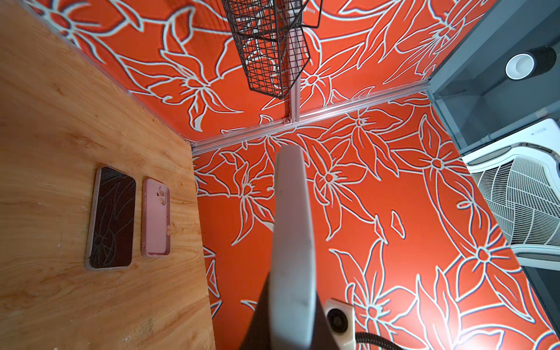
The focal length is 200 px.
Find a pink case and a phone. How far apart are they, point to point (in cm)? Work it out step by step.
Pink case: at (156, 239), depth ≈ 40.3 cm
Phone: at (111, 220), depth ≈ 31.1 cm
Gap in the image plane ≈ 6.1 cm
Depth gap = 40.3 − 31.1 = 9.2 cm
Distance = √(gap in the image plane² + depth gap²) = √(6.1² + 9.2²) = 11.0 cm
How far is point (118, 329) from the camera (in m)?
0.286
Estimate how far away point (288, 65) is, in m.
0.502
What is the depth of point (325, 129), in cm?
76.7
